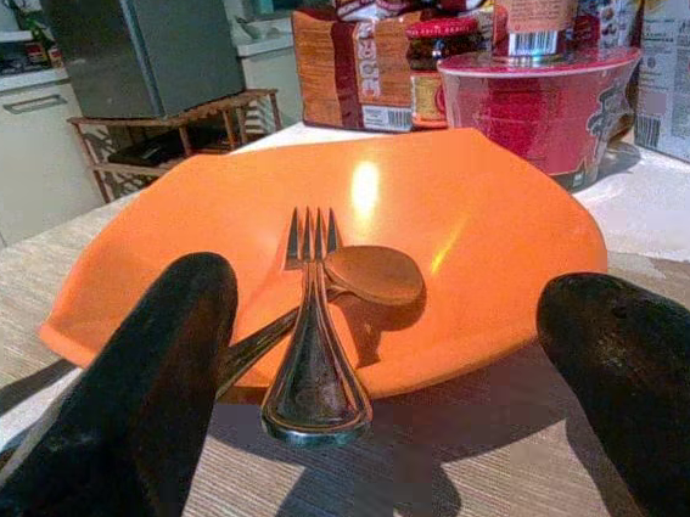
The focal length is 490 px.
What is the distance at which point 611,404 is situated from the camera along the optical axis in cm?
7.8

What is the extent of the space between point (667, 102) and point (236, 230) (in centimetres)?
33.4

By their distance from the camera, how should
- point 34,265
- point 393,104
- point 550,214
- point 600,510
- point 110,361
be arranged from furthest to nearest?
point 393,104 → point 34,265 → point 550,214 → point 600,510 → point 110,361

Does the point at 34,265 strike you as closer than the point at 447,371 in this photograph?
No

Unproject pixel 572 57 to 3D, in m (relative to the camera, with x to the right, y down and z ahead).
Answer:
(0.147, -0.130, 0.312)

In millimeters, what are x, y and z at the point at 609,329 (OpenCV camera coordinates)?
(44, 12, 79)

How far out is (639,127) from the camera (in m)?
0.395

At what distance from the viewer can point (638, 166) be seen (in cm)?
36.8

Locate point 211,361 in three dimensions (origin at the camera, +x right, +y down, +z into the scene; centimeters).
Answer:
(-2.3, 1.8, 8.4)

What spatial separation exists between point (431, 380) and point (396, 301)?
79 millimetres

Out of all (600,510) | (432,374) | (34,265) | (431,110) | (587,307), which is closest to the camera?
(587,307)

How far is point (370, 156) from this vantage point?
25.7cm

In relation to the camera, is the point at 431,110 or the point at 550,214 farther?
the point at 431,110

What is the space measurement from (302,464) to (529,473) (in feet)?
0.230

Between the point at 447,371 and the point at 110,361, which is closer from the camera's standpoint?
the point at 110,361

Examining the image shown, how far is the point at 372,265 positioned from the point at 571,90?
0.188 metres

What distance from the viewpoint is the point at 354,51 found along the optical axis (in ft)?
1.633

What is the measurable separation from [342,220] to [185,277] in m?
0.169

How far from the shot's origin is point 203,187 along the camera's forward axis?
0.814 ft

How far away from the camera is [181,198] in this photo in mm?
239

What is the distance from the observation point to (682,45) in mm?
333

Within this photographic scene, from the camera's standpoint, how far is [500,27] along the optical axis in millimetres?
331
